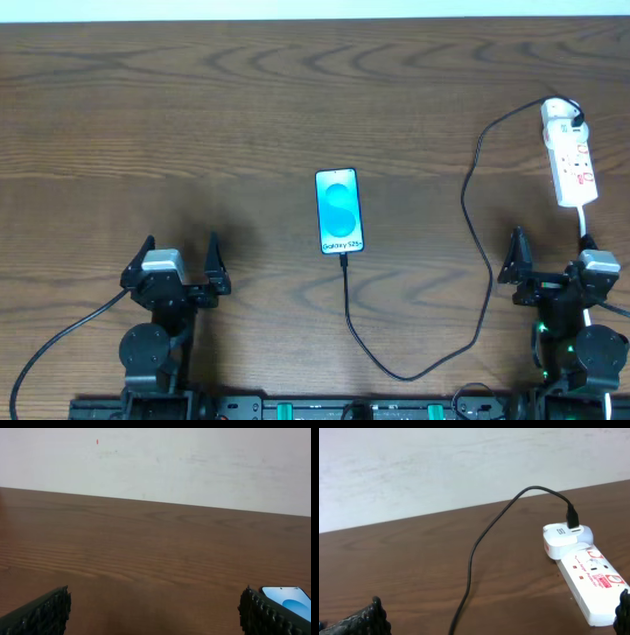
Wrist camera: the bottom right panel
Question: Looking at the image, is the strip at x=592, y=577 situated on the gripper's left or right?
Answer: Right

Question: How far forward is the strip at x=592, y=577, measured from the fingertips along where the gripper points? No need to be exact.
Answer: Around 18 cm

